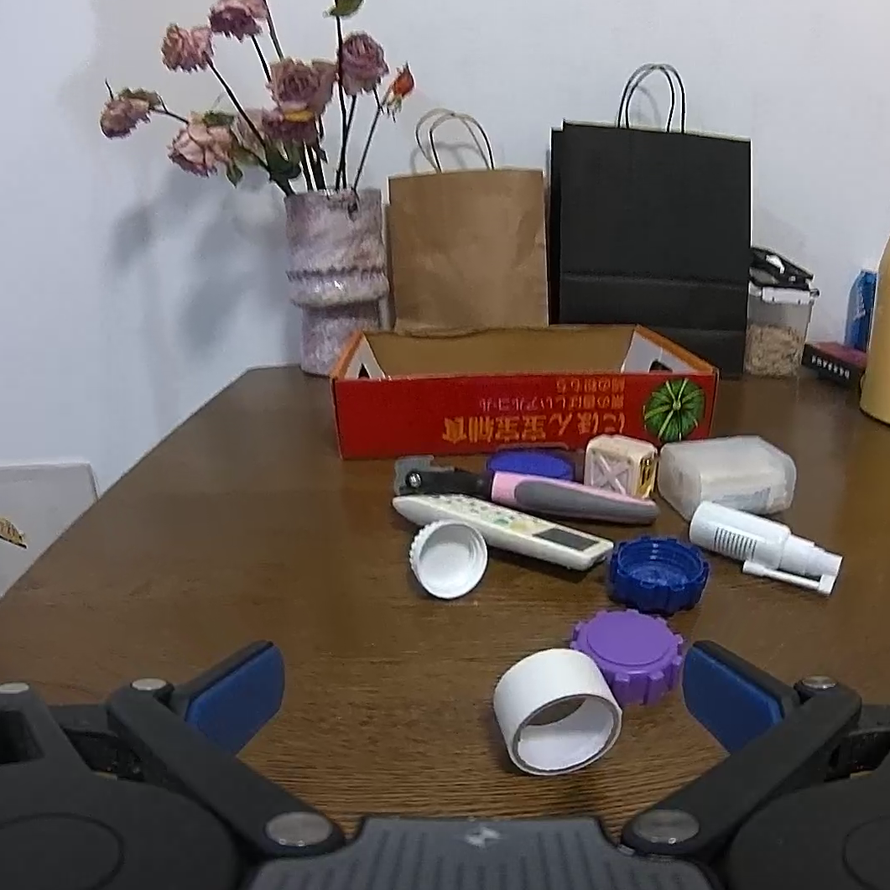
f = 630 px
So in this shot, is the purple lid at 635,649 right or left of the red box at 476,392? Right.
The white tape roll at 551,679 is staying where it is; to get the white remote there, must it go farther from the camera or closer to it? Closer.
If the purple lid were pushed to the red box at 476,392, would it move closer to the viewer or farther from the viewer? Farther.
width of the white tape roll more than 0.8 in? Yes.
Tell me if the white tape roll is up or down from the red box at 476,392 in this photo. Down.
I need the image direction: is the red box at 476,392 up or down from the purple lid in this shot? Up.
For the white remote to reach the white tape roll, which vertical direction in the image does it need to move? Down.
